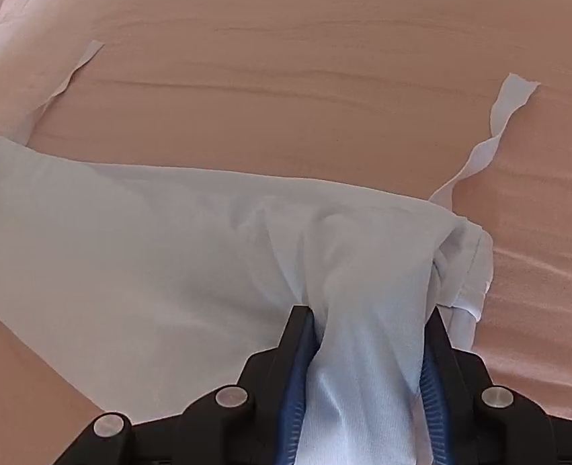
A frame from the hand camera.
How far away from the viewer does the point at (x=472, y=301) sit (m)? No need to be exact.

Somewhere near 0.13 m.

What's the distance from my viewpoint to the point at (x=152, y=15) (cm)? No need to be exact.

30 cm.

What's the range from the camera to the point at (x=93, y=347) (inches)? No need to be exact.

Its depth is about 7 in.

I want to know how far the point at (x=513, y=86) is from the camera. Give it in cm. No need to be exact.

It's 16 cm away.

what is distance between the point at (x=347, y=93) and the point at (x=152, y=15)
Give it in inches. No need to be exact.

roughly 8 in

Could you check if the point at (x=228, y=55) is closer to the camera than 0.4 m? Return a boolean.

True

